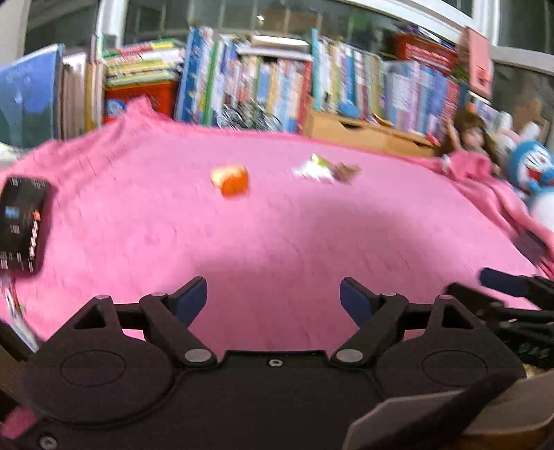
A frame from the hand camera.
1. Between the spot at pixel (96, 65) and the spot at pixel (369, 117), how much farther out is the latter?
23.9 cm
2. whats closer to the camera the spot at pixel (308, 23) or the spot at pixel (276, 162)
the spot at pixel (276, 162)
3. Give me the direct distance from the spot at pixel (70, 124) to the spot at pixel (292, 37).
78.7 cm
